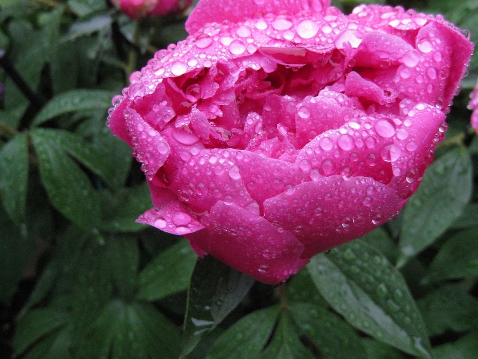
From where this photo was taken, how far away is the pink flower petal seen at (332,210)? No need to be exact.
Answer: 0.16 m
